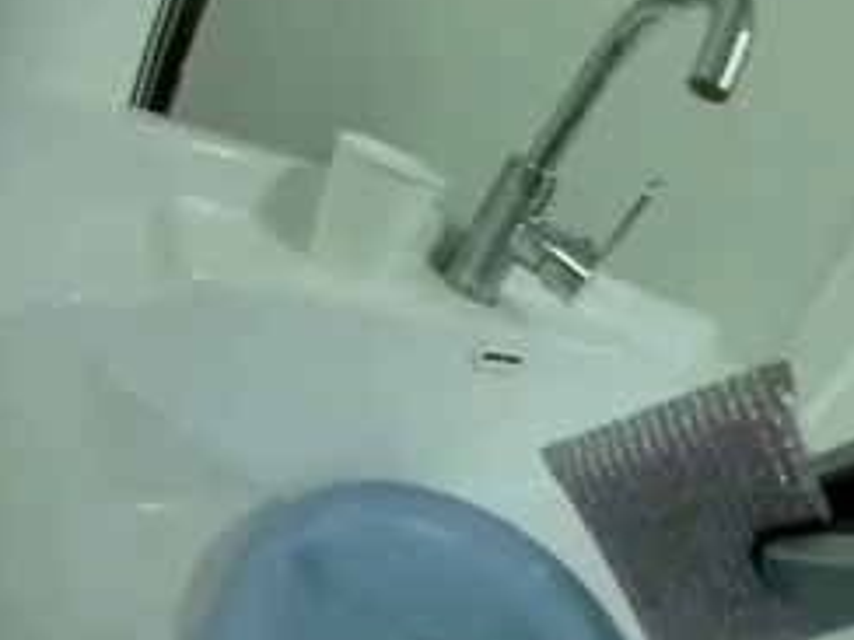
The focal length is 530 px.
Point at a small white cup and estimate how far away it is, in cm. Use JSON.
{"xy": [383, 197], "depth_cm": 27.5}
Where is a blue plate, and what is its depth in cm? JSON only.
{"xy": [344, 575], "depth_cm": 28.5}
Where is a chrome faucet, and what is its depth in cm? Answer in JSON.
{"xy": [509, 232], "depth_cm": 37.0}
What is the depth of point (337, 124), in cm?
45.9
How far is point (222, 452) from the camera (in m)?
0.278
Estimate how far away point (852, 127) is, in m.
0.896
